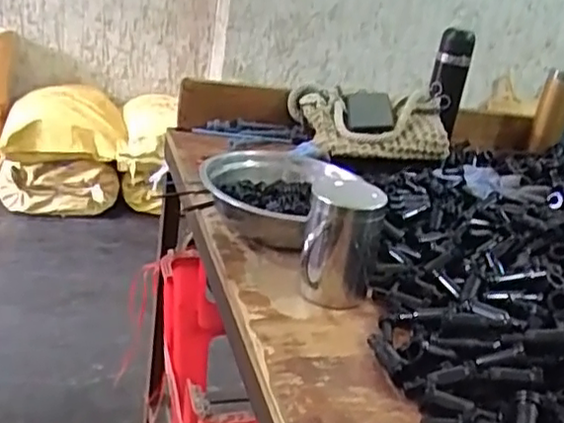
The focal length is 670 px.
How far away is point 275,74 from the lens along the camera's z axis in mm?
2888

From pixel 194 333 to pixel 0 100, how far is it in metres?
1.647

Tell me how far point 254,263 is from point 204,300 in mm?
472

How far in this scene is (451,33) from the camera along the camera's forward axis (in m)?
1.186

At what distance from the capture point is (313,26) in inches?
103.22

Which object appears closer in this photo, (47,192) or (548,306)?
(548,306)

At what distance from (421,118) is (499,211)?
0.279 metres

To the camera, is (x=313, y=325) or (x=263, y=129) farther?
(x=263, y=129)

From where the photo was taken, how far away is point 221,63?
114.03 inches

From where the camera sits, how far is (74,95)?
8.424ft

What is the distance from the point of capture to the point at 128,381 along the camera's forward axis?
5.300ft

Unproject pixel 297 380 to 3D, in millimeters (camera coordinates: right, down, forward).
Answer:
(14, 147, 579)

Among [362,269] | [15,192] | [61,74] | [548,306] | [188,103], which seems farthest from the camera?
[61,74]

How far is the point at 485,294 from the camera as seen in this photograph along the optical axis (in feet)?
2.257

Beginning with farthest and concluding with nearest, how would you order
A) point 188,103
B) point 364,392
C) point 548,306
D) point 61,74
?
point 61,74, point 188,103, point 548,306, point 364,392

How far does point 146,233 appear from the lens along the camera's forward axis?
89.61 inches

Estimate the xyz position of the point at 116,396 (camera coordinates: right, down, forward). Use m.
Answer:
(-0.393, 0.439, 1.599)

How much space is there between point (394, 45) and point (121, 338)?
1736 mm

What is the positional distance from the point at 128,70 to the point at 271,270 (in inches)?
85.09

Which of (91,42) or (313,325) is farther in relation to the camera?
(91,42)

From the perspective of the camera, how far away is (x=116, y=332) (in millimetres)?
1723

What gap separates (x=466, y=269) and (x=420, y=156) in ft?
1.174

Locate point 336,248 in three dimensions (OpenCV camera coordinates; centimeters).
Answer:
(5.7, 3.9, 69.3)
